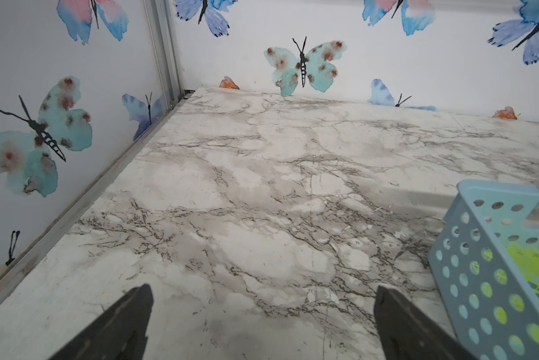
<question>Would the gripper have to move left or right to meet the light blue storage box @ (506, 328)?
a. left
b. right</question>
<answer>b</answer>
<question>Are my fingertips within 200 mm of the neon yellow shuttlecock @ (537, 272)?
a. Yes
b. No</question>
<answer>b</answer>
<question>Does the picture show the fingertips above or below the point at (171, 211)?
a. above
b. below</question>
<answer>b</answer>
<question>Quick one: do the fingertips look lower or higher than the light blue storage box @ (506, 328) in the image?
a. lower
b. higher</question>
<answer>b</answer>
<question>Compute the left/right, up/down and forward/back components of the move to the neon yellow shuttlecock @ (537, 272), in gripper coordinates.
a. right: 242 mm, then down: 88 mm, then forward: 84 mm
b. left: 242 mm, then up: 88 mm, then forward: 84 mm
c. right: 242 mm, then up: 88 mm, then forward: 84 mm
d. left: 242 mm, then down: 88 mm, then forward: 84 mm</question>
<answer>a</answer>
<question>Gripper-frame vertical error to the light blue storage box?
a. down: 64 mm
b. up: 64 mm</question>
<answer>a</answer>
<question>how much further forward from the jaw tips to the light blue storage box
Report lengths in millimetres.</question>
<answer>25 mm</answer>
